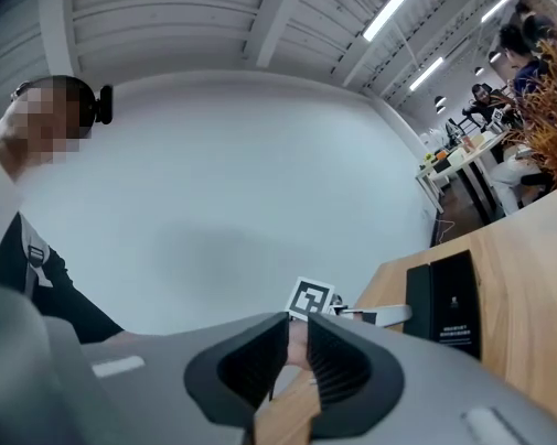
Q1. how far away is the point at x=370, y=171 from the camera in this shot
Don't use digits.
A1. One hundred fifty-three centimetres

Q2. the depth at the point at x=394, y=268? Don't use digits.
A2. Forty-seven centimetres

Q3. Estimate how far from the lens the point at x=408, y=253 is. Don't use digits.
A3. One hundred twenty-three centimetres

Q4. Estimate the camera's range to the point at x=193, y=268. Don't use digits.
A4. Sixty-six centimetres

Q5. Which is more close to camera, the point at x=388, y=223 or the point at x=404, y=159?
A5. The point at x=388, y=223

